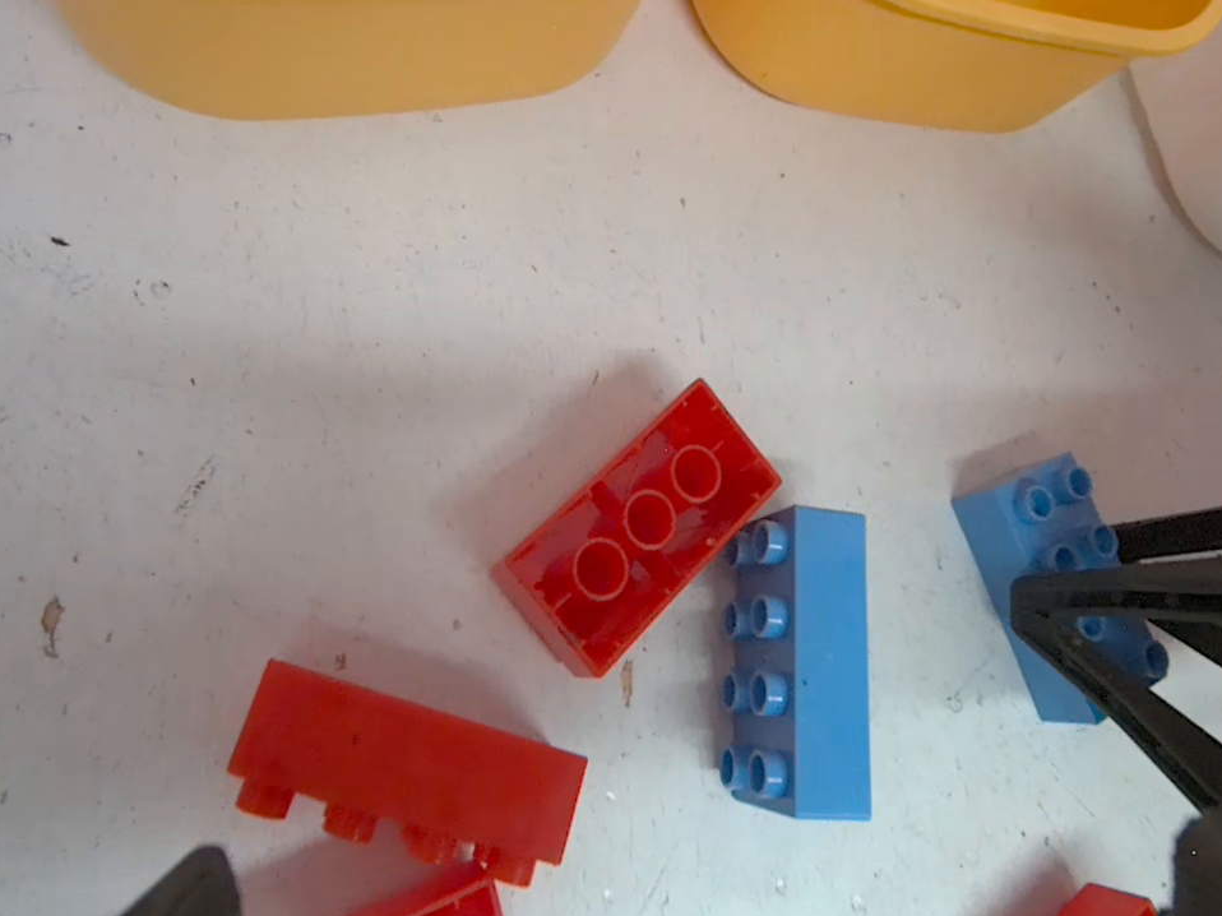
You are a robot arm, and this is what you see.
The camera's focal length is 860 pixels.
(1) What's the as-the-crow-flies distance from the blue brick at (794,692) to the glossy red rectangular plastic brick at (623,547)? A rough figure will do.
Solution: As the crow flies, the blue brick at (794,692) to the glossy red rectangular plastic brick at (623,547) is 2 inches.
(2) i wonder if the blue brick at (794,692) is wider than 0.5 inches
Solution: yes
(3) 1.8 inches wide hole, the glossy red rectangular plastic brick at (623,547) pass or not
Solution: yes
